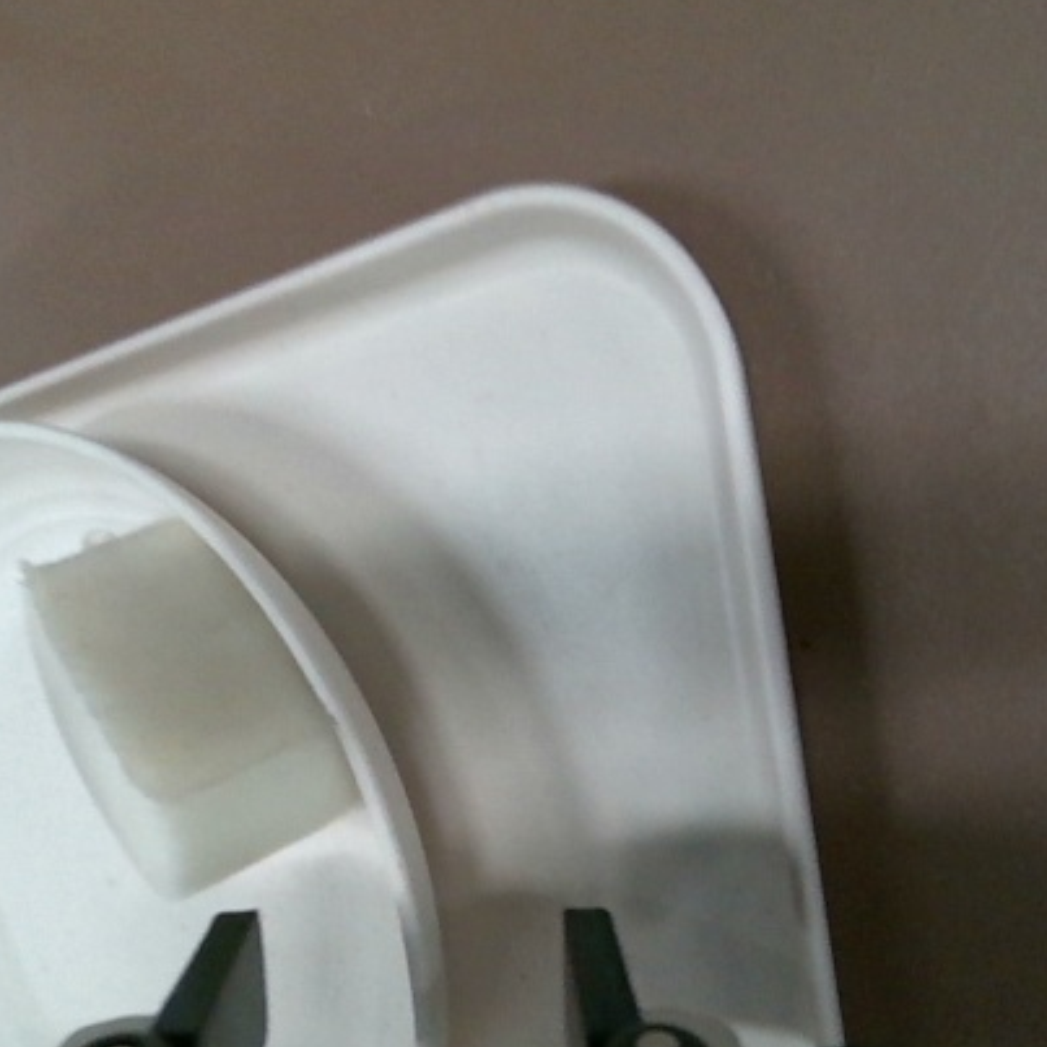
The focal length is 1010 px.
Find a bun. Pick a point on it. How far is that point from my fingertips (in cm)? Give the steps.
Where the fingertips would meet: pixel (410, 959), depth ≈ 16.4 cm
Bun: pixel (185, 707), depth ≈ 17.2 cm
Forward = object depth − fingertip depth = 17.2 − 16.4 = 0.8 cm
Right of the fingertips ≈ -3.9 cm
Down from the fingertips ≈ -4.0 cm
Total distance = √(forward² + right² + down²) = √(0.8² + (-3.9)² + (-4.0)²) = 5.6 cm
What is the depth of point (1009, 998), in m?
0.140
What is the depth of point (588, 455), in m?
0.164
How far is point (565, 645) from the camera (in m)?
0.170
